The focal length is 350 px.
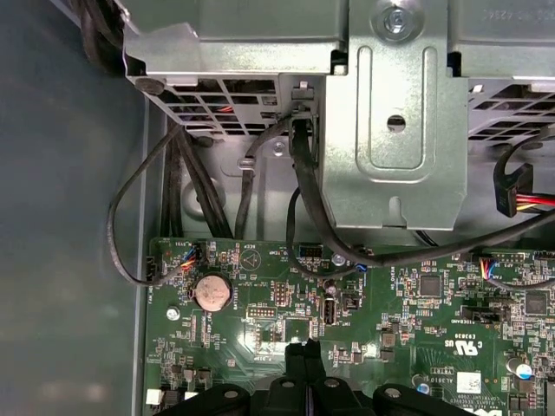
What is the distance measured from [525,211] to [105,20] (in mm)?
208

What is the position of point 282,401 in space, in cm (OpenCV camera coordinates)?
(0.2, 5.1, 9.3)

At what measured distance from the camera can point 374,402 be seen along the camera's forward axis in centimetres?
10.2

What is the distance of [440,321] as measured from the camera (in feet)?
0.629

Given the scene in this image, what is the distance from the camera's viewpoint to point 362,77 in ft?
0.384

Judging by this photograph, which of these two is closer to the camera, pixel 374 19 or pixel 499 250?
pixel 374 19

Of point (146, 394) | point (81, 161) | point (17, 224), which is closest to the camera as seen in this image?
point (17, 224)

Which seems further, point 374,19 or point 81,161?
point 81,161

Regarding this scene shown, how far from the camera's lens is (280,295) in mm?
197

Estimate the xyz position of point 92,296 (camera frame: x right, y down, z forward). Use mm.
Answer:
(-82, 37, 152)

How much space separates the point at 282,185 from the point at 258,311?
7.6 centimetres

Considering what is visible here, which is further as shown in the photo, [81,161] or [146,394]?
[146,394]

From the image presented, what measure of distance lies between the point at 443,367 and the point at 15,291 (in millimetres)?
205

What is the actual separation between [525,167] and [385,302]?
96 millimetres

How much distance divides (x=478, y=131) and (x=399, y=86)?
0.092m

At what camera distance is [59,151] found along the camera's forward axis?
12.9 centimetres

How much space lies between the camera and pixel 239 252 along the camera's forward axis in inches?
7.84

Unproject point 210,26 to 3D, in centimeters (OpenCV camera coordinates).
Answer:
(-2.3, -6.6, 12.1)

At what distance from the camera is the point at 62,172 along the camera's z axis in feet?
0.430

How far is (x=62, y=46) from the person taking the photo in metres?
0.129

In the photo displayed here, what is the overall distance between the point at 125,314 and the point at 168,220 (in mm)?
62

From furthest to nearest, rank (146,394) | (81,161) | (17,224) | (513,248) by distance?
1. (513,248)
2. (146,394)
3. (81,161)
4. (17,224)

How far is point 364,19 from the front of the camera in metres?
0.118
